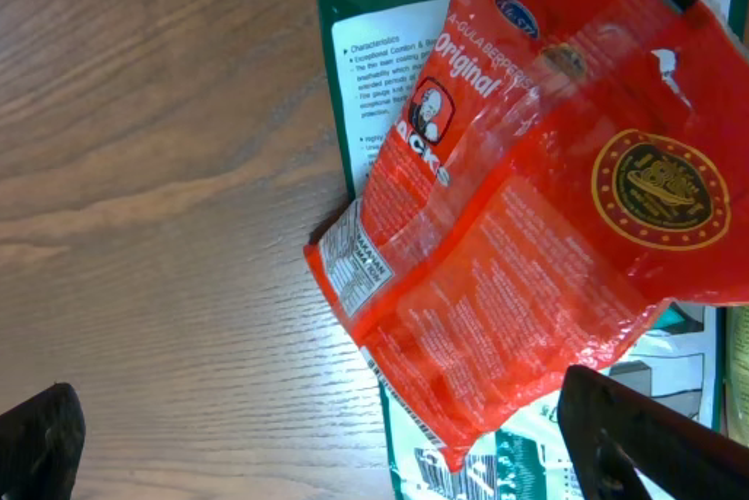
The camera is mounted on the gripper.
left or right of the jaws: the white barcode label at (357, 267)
Right.
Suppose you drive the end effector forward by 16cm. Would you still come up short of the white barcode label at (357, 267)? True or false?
False.
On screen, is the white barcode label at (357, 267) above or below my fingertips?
Above.
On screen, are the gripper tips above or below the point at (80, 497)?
Above.
